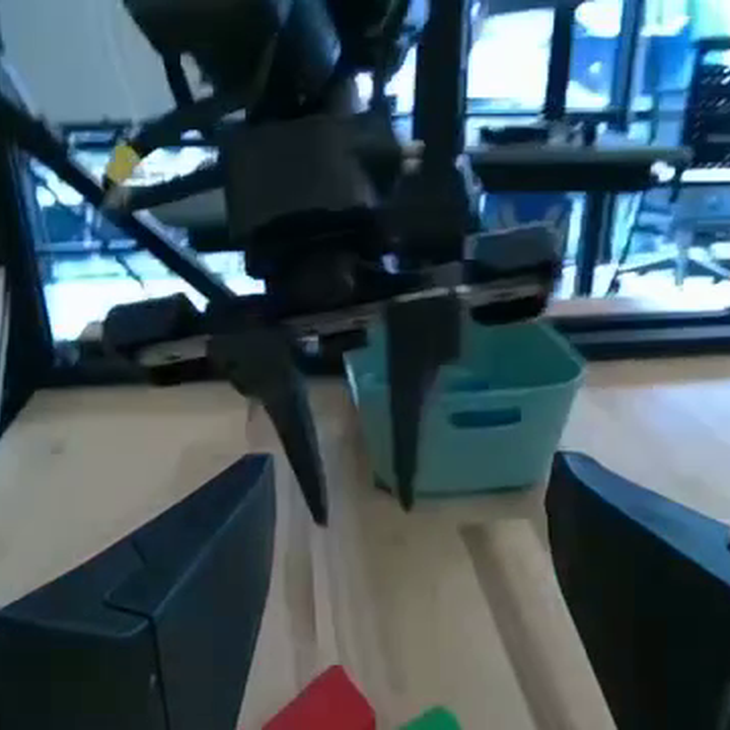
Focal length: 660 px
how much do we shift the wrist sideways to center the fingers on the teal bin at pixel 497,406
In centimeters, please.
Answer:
Something like 7.2 cm right.
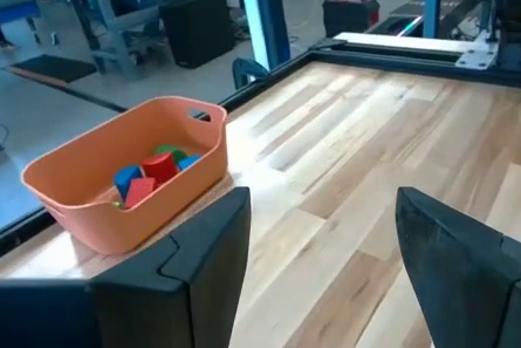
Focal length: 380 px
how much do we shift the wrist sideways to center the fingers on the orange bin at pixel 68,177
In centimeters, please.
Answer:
Something like 27.1 cm left.
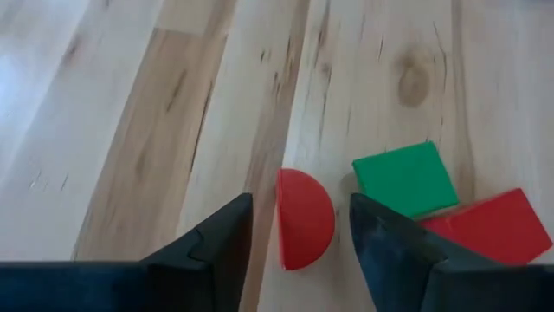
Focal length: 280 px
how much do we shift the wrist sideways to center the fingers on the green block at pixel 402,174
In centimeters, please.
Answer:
Something like 4.3 cm right.
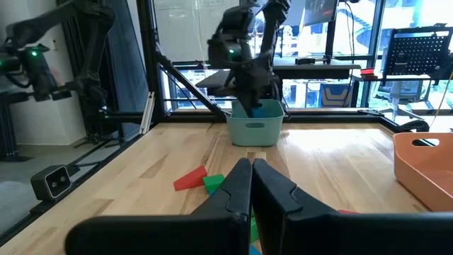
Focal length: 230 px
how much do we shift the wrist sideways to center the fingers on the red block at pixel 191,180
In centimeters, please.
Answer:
Something like 8.4 cm left.
